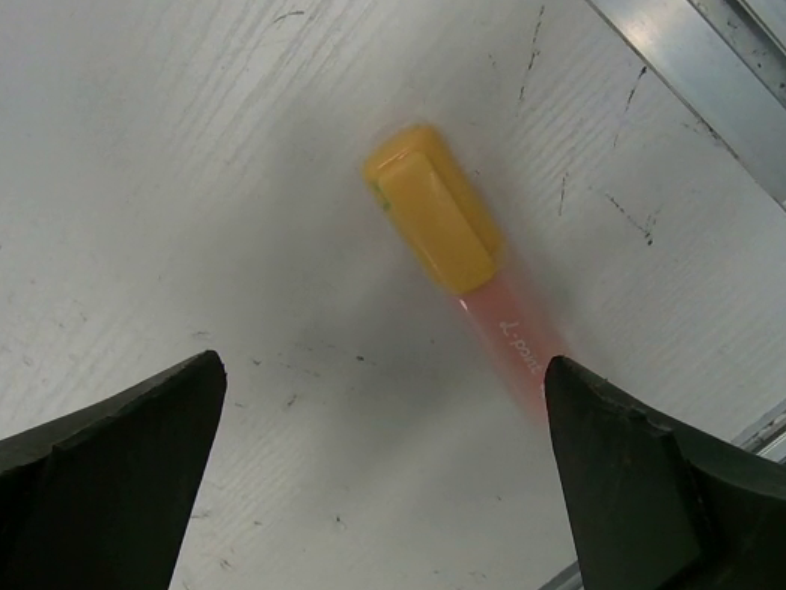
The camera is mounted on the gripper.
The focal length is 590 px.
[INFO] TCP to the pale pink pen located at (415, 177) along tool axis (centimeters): 4.2
